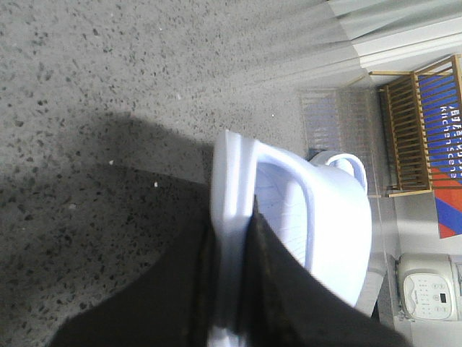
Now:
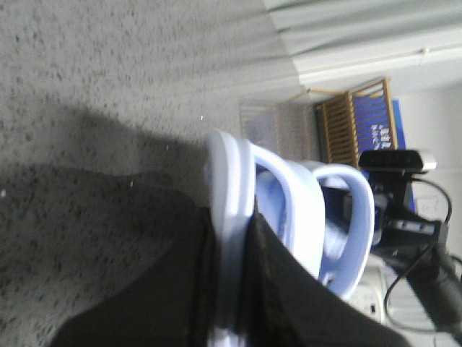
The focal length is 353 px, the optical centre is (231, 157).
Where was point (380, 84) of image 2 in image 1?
[449, 63]
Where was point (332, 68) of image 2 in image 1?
[395, 49]
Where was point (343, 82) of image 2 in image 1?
[407, 63]
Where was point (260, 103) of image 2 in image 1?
[320, 90]
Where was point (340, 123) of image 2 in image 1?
[405, 106]
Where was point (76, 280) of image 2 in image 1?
hidden
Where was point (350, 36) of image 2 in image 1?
[413, 16]
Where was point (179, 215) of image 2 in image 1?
hidden
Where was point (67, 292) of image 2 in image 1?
hidden
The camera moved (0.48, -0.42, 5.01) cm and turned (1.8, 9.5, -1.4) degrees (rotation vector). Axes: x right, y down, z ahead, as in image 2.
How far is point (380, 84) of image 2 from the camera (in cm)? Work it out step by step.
Match in image 1: (449, 63)
Lens distortion: small
Without the rotation = (449, 63) rotated by (-1.8, -9.5, 1.4) degrees = (376, 86)
Shift in x = 376 - 380 = -4 px, too small to triangulate
Depth by eye ≈ 120.4 cm
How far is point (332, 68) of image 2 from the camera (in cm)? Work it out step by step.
Match in image 1: (395, 49)
Lens distortion: small
Without the rotation = (395, 49) rotated by (-1.8, -9.5, 1.4) degrees = (330, 70)
Shift in x = 330 - 332 = -2 px, too small to triangulate
Depth by eye ≈ 103.7 cm
